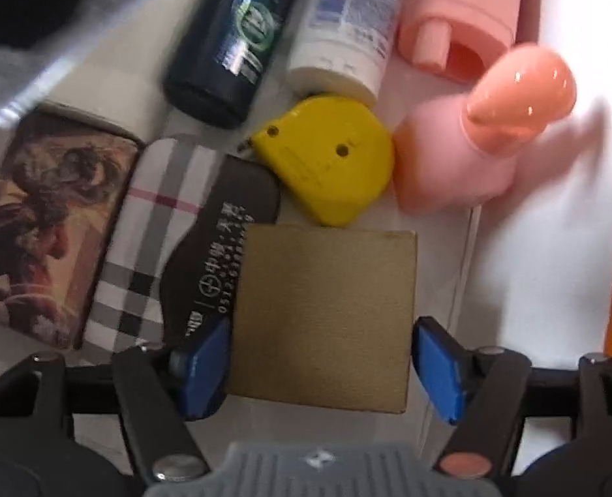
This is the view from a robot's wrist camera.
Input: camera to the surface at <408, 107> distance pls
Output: 8.9 inches
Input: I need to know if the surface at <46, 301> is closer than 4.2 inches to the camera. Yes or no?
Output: No
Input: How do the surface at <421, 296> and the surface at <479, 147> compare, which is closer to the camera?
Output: The surface at <479, 147>
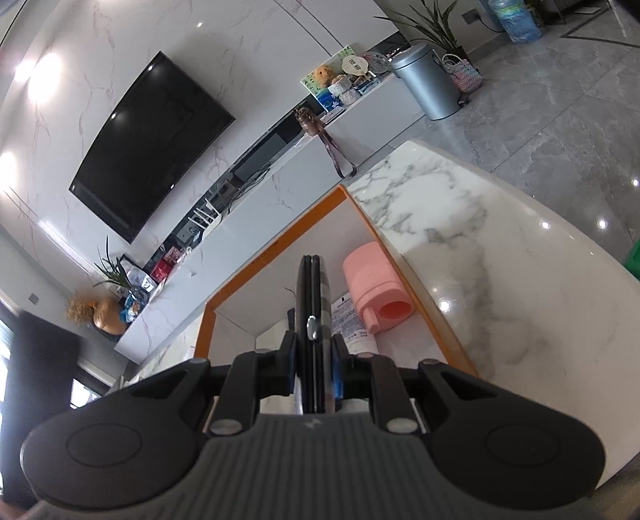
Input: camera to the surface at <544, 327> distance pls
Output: 6.9 inches
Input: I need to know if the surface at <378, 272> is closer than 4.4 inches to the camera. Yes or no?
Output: No
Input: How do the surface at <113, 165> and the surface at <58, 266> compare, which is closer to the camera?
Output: The surface at <113, 165>
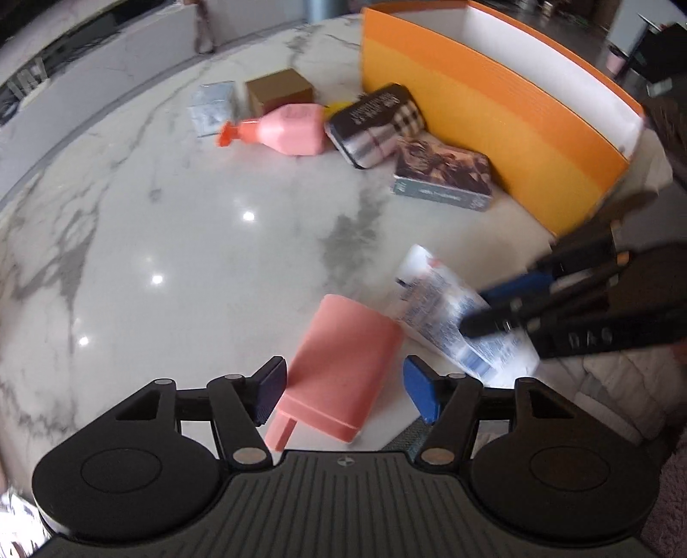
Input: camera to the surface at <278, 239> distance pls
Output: 9.9 inches
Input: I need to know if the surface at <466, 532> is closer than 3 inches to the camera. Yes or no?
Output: Yes
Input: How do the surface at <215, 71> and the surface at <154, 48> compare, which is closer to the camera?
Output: The surface at <215, 71>
